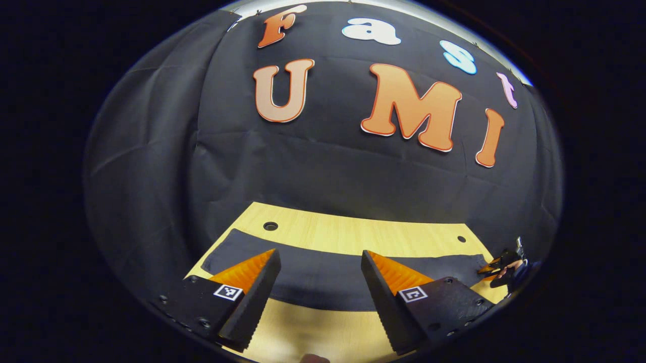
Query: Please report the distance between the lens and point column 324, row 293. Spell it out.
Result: thirteen inches
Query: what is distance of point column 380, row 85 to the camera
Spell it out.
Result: seventeen inches
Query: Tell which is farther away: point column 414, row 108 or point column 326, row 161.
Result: point column 326, row 161
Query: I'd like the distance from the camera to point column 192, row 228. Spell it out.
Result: twenty-seven inches
